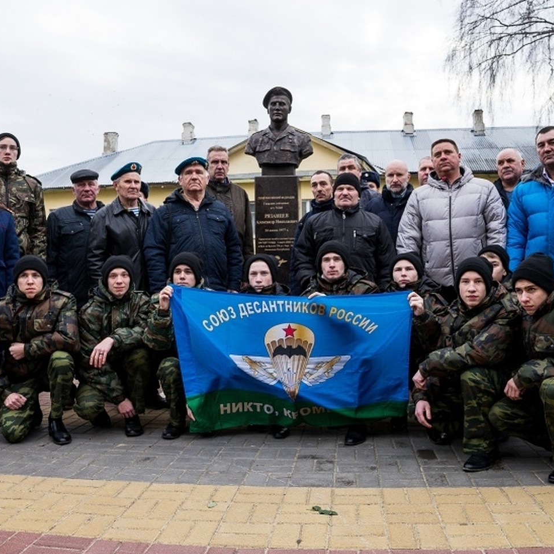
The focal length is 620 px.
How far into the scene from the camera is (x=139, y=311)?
5.46m

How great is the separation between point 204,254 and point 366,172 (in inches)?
139

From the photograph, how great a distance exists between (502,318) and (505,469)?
101 cm

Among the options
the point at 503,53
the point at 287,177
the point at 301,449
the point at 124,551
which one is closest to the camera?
the point at 124,551

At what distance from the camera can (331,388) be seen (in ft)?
16.4

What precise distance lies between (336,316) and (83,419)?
266cm

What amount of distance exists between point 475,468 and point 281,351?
169 centimetres

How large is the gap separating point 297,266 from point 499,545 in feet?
11.1

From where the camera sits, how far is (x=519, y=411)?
4185 millimetres

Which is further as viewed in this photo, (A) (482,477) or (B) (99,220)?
(B) (99,220)

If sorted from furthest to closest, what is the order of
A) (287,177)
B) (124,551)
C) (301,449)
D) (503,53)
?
(503,53) > (287,177) > (301,449) > (124,551)

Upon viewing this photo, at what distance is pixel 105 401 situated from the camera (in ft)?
17.6

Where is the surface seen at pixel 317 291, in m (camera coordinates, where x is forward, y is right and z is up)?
(5.30, 0.34, -0.12)

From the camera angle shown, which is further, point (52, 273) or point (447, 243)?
point (52, 273)

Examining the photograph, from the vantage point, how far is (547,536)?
10.2ft

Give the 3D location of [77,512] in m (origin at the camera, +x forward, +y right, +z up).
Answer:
(3.60, -1.13, -1.33)

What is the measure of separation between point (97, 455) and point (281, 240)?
141 inches

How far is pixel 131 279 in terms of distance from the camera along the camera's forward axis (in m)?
5.48

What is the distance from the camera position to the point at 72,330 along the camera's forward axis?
5239 millimetres

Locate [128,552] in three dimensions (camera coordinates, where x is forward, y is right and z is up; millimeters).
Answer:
(3091, -722, -1339)

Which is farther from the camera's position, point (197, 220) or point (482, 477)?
point (197, 220)

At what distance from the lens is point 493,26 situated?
581 inches

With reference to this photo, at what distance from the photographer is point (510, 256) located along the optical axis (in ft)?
17.3
